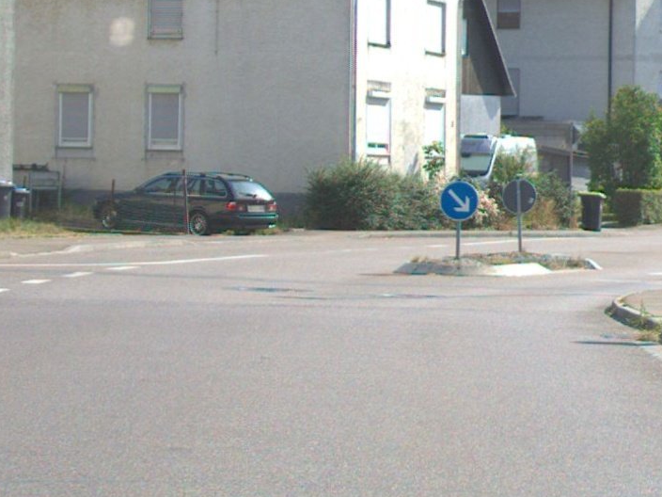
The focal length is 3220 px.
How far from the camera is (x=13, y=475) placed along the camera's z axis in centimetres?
1533

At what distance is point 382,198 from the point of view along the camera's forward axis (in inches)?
3045

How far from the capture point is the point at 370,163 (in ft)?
256

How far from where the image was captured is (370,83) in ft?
262

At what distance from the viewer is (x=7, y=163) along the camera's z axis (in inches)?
2679

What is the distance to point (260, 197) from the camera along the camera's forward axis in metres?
73.9
